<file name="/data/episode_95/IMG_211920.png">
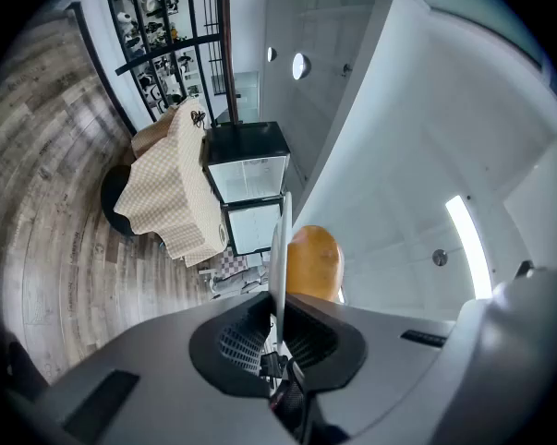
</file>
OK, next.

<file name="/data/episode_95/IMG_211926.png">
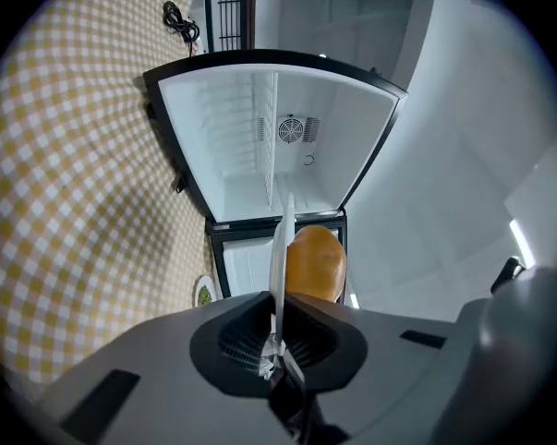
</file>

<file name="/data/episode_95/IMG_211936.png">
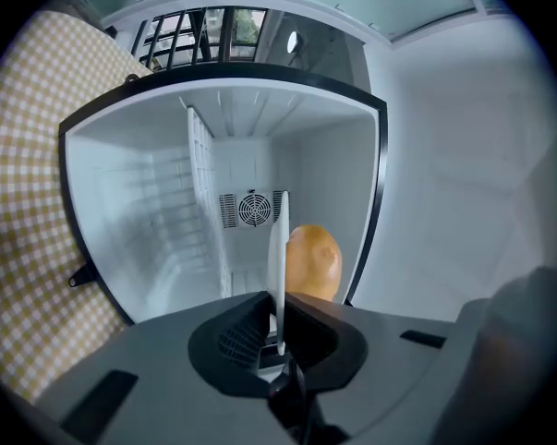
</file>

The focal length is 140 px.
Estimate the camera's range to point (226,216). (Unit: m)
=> 0.35 m.
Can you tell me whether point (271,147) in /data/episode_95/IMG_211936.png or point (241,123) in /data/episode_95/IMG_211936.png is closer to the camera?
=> The closer one is point (241,123) in /data/episode_95/IMG_211936.png.
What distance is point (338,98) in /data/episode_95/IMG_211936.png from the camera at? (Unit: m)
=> 0.13 m from the camera.
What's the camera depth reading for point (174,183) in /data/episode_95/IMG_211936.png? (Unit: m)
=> Point (174,183) in /data/episode_95/IMG_211936.png sits about 0.29 m away.
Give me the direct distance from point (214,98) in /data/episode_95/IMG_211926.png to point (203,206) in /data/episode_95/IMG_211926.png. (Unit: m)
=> About 0.31 m, straight-line.
